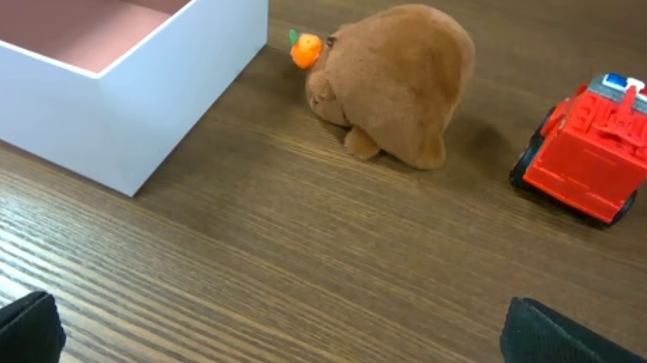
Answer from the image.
Operator: How far should I advance the hand so its fingertips are level with the brown plush?
A: 191 millimetres
B: 317 millimetres
C: 69 millimetres
D: 115 millimetres
Robot: A
Operator: is the brown plush on the gripper's right side
A: Yes
B: No
Robot: A
